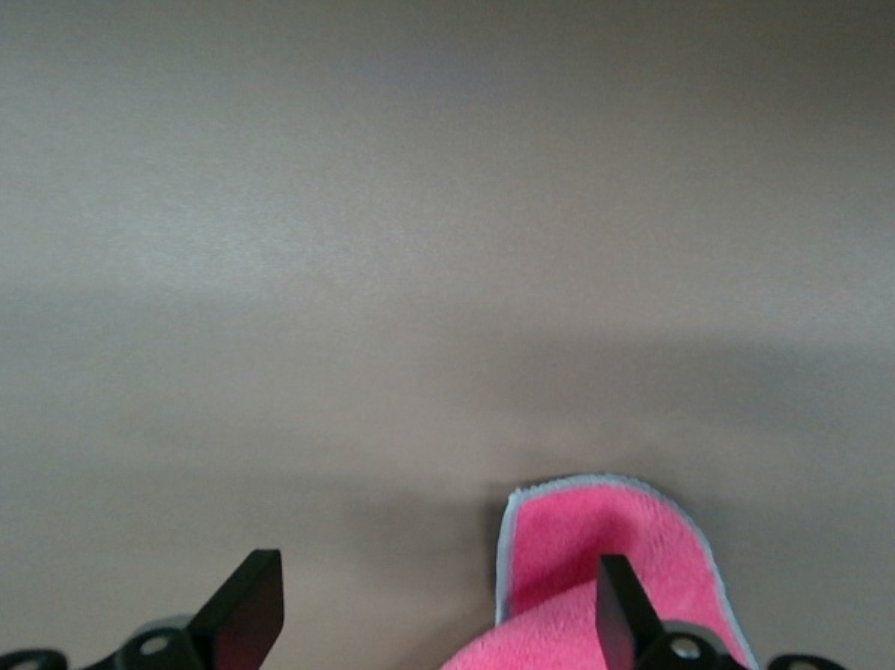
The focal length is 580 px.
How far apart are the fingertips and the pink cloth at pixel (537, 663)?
8.6 centimetres
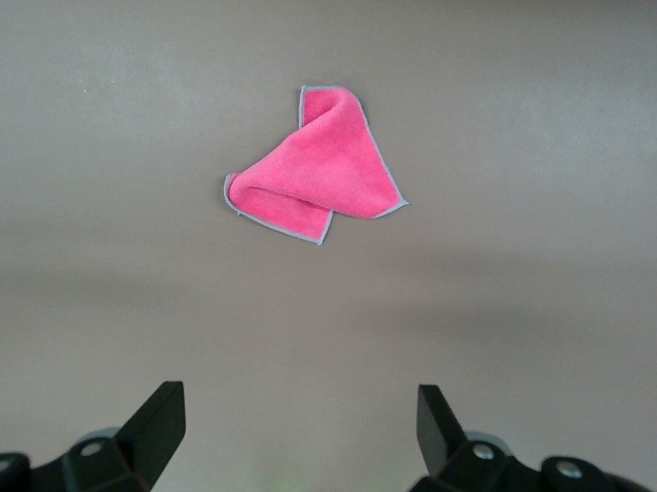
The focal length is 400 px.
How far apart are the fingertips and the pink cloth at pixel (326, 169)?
40.5 centimetres
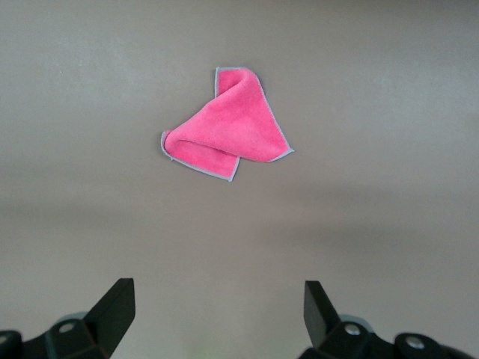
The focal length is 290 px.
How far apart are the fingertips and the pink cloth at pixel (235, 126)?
41.0 centimetres
